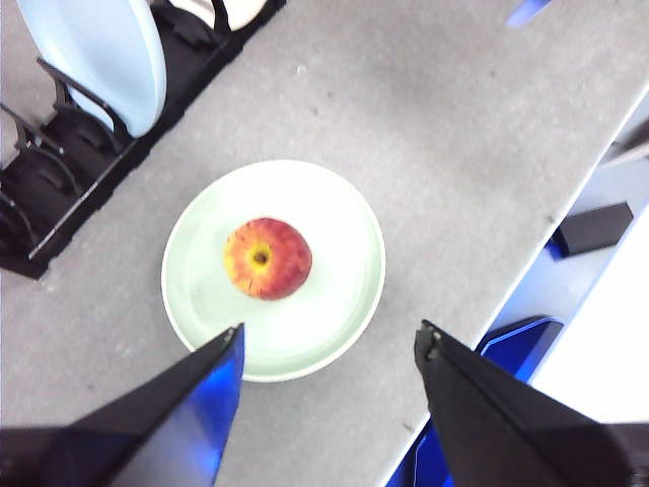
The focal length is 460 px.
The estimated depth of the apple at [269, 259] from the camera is 14.8 in.
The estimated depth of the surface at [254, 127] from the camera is 19.2 in.
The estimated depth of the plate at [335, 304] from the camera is 16.2 in.
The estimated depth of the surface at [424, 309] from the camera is 15.9 in.
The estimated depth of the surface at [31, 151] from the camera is 19.0 in.
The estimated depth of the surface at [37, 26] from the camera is 18.3 in.
